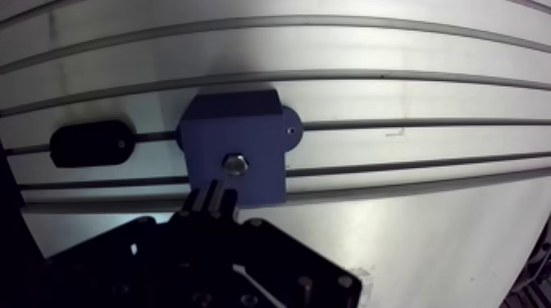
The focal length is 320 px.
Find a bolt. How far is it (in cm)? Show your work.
Position in the image: (236, 165)
Edge pixels: (223, 165), (248, 165)
Size in pixels = 248 - 223 = 25 px
True size ~ 1.8 cm
Depth = focal length * true size / size in pixels = 320 * 1.8 / 25 = 23.0 cm
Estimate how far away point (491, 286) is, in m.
0.437
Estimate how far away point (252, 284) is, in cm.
9.3
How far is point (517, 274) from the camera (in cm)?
43.3
